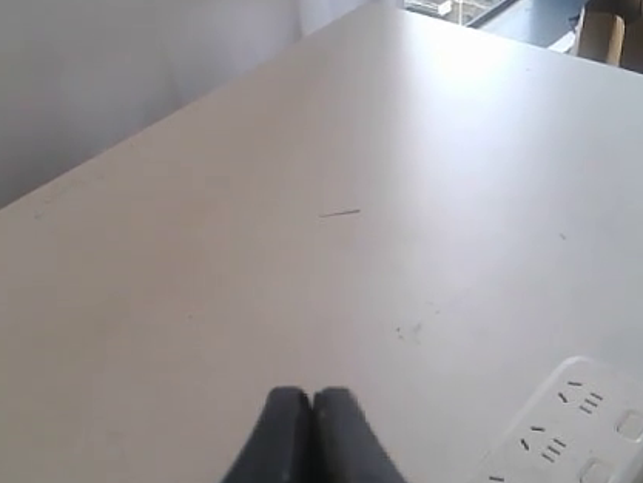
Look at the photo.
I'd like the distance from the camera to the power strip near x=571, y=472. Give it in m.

Depth: 0.42 metres.

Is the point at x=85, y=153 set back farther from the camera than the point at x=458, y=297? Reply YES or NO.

YES

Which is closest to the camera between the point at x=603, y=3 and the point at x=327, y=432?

It looks like the point at x=327, y=432 is nearer.

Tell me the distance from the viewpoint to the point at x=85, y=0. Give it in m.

Its depth is about 0.75 metres.

